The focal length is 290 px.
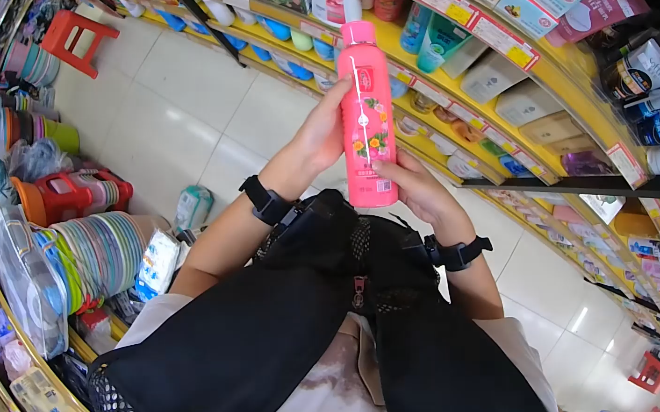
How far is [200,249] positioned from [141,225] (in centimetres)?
126.8

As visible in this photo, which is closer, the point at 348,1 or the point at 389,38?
the point at 348,1

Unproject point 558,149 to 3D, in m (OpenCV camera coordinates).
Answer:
(0.472, -0.109, 0.447)

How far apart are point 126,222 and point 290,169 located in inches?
40.76

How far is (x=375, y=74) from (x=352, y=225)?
0.22m

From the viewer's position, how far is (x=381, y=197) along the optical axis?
0.32m

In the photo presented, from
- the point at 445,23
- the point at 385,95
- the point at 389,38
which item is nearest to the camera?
the point at 385,95

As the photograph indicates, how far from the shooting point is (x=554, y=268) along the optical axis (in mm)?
1175

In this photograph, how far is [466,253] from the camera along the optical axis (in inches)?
12.30

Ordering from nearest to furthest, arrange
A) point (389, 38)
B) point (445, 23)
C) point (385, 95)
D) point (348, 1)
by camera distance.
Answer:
point (385, 95) → point (445, 23) → point (348, 1) → point (389, 38)

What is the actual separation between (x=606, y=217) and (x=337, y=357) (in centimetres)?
76.7

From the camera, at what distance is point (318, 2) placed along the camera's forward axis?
448mm

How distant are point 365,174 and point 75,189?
1.37m

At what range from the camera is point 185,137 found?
51.53 inches

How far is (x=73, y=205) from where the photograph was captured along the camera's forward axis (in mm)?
930

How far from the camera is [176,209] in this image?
4.123 ft

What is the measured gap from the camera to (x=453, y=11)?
272 millimetres

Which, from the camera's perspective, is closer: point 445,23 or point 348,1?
point 445,23

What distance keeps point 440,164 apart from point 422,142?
4.86 inches

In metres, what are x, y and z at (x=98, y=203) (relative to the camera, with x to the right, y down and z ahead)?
(-1.128, 0.006, 1.067)

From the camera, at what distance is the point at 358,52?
11.69 inches

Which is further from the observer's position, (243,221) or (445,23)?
(445,23)

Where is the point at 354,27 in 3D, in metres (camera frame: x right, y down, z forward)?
(0.028, -0.211, 0.293)
